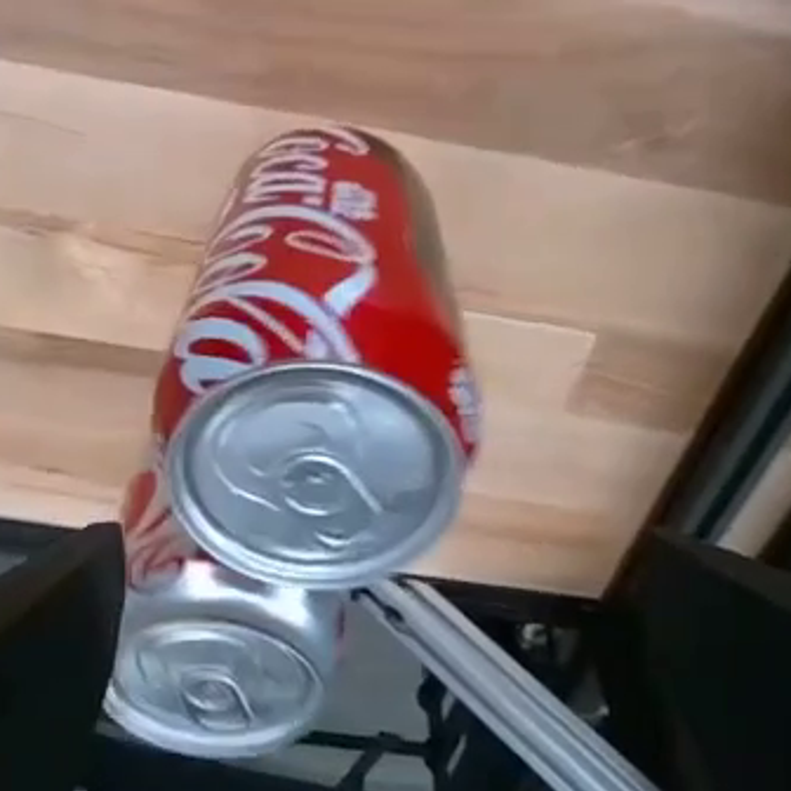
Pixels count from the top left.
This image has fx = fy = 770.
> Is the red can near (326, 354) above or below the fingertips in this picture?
Above
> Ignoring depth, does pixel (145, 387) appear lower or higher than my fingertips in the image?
Higher
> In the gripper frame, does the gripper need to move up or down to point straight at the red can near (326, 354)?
Up
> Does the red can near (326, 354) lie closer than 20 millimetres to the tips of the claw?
Nope
